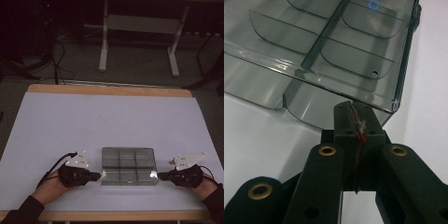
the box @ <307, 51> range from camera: 17.6 cm.
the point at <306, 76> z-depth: 10.4 cm.
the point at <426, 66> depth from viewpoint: 19.5 cm.
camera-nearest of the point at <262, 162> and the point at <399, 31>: The point at <262, 162>.
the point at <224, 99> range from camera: 14.1 cm.
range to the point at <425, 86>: 18.1 cm.
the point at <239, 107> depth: 13.9 cm.
